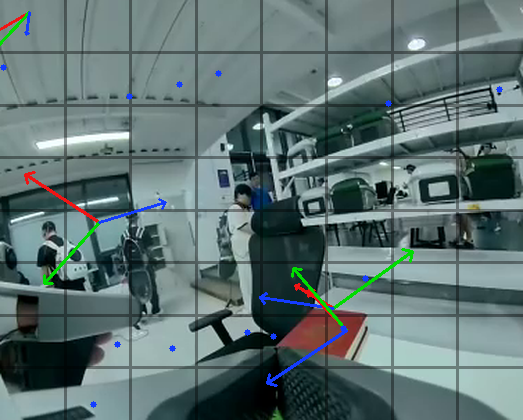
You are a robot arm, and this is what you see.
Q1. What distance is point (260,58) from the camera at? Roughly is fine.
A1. Depth: 7 feet.

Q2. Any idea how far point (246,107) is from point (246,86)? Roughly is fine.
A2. They're about 1 foot apart.

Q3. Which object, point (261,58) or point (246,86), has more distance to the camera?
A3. That would be point (246,86).

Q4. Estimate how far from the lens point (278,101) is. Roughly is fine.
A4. Depth: 21 feet.

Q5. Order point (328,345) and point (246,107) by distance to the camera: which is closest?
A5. Point (328,345) is nearer.

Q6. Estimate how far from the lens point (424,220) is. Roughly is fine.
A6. I'd say 8 feet.

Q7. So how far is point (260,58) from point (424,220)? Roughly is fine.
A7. 9 feet

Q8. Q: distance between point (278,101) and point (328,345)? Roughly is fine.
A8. About 24 feet.

